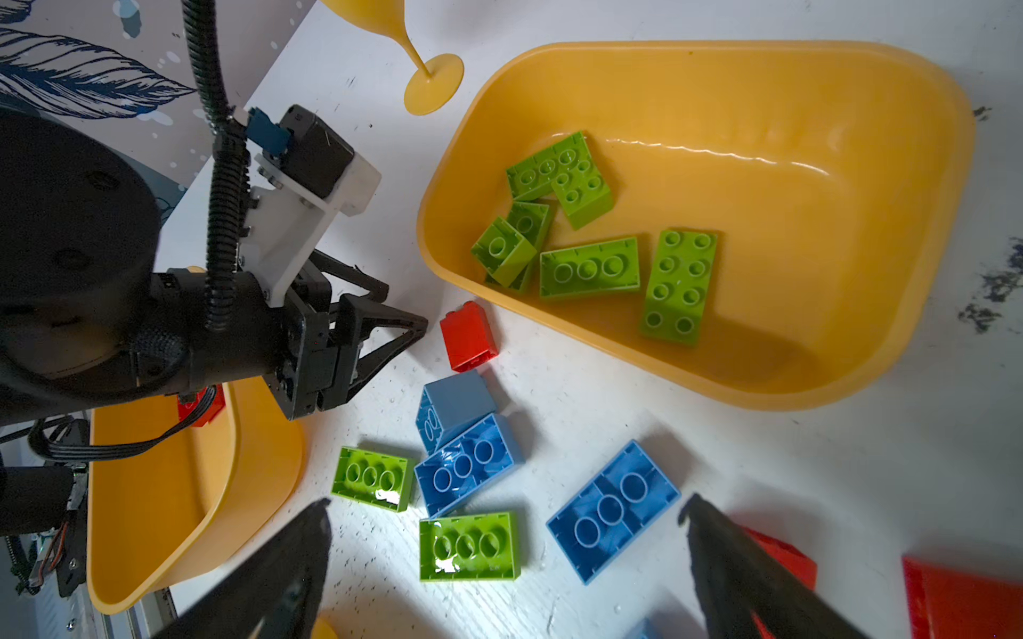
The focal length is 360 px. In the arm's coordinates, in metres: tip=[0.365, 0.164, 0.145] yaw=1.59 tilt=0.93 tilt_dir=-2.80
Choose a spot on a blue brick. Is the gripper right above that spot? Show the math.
Blue brick: pixel (630, 493)
Going straight down, the gripper lands at: (591, 496)
Gap right in the image ≈ 0.020 m
Gap up in the image ≈ 0.002 m
Image right, in the arm's axes = (cos(yaw), sin(yaw)) = (cos(1.59), sin(1.59)) = (-0.019, 1.000)
Image up, in the arm's axes = (-sin(yaw), cos(yaw)) = (-1.000, -0.019)
Move = gap right * image right + gap up * image up = 0.020 * (-0.019, 1.000) + 0.002 * (-1.000, -0.019) = (-0.002, 0.020) m
Goal = tip + move = (0.365, 0.164) + (-0.002, 0.020) = (0.363, 0.184) m
Length of the move = sqrt((-0.002)^2 + 0.020^2) = 0.02010 m
Lined up (within 0.02 m)? 0.02010 >= 0.02, so no
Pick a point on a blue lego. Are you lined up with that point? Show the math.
Blue lego: pixel (456, 402)
Going straight down, the gripper lands at: (591, 496)
Gap right in the image ≈ -0.078 m
Gap up in the image ≈ 0.051 m
Image right, in the arm's axes = (cos(yaw), sin(yaw)) = (cos(1.59), sin(1.59)) = (-0.019, 1.000)
Image up, in the arm's axes = (-sin(yaw), cos(yaw)) = (-1.000, -0.019)
Move = gap right * image right + gap up * image up = -0.078 * (-0.019, 1.000) + 0.051 * (-1.000, -0.019) = (-0.050, -0.079) m
Goal = tip + move = (0.365, 0.164) + (-0.050, -0.079) = (0.315, 0.085) m
Length of the move = sqrt((-0.050)^2 + (-0.079)^2) = 0.093 m
Lined up (within 0.02 m)? 0.093 >= 0.02, so no
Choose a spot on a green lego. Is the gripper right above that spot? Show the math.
Green lego: pixel (467, 547)
Going straight down, the gripper lands at: (591, 496)
Gap right in the image ≈ -0.082 m
Gap up in the image ≈ -0.027 m
Image right, in the arm's axes = (cos(yaw), sin(yaw)) = (cos(1.59), sin(1.59)) = (-0.019, 1.000)
Image up, in the arm's axes = (-sin(yaw), cos(yaw)) = (-1.000, -0.019)
Move = gap right * image right + gap up * image up = -0.082 * (-0.019, 1.000) + (-0.027) * (-1.000, -0.019) = (0.029, -0.081) m
Goal = tip + move = (0.365, 0.164) + (0.029, -0.081) = (0.394, 0.083) m
Length of the move = sqrt(0.029^2 + (-0.081)^2) = 0.086 m
Lined up (within 0.02 m)? 0.086 >= 0.02, so no
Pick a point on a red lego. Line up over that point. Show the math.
Red lego: pixel (470, 344)
Going straight down, the gripper lands at: (591, 496)
Gap right in the image ≈ -0.076 m
Gap up in the image ≈ 0.089 m
Image right, in the arm's axes = (cos(yaw), sin(yaw)) = (cos(1.59), sin(1.59)) = (-0.019, 1.000)
Image up, in the arm's axes = (-sin(yaw), cos(yaw)) = (-1.000, -0.019)
Move = gap right * image right + gap up * image up = -0.076 * (-0.019, 1.000) + 0.089 * (-1.000, -0.019) = (-0.088, -0.078) m
Goal = tip + move = (0.365, 0.164) + (-0.088, -0.078) = (0.277, 0.086) m
Length of the move = sqrt((-0.088)^2 + (-0.078)^2) = 0.118 m
Lined up already (within 0.02 m)? 0.118 >= 0.02, so no
